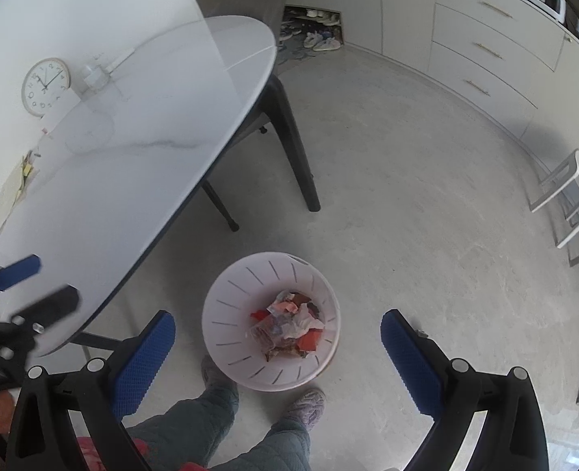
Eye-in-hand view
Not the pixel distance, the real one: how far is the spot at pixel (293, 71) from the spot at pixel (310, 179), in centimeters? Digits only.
124.5
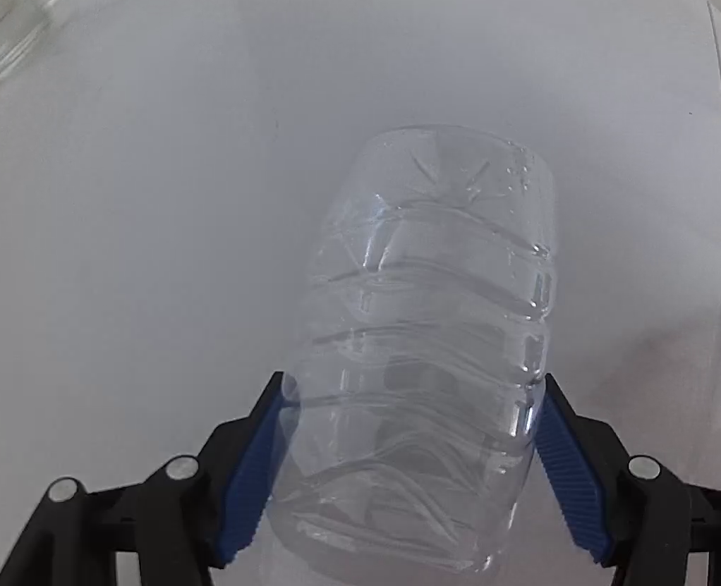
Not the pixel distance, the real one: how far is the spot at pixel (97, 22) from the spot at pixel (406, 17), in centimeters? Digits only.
25.1
